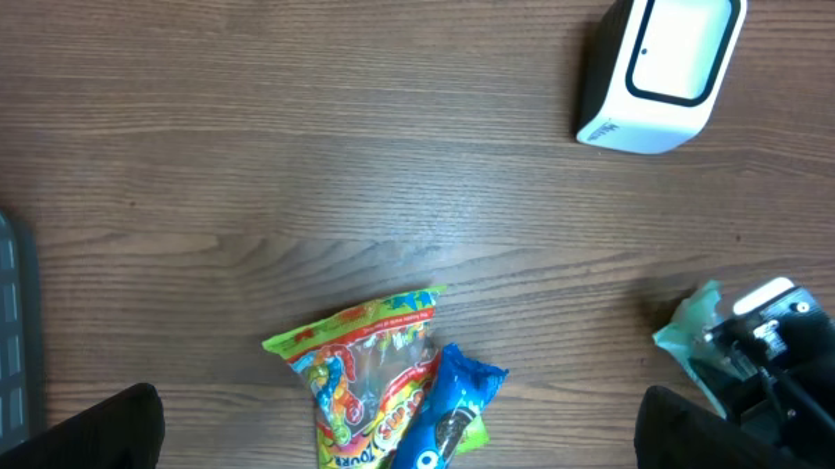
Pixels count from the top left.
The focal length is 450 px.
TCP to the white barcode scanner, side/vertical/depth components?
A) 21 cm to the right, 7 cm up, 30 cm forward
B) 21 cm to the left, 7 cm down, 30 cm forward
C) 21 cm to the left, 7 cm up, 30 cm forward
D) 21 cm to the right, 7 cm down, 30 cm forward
A

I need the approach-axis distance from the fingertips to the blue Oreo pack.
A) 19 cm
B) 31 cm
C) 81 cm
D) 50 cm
A

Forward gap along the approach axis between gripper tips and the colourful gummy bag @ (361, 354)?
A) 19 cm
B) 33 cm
A

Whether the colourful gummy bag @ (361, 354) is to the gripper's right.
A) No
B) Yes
A

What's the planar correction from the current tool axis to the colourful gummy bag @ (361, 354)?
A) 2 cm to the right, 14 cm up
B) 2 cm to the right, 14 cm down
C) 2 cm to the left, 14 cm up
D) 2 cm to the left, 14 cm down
D

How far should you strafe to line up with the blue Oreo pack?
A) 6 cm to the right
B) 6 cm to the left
A

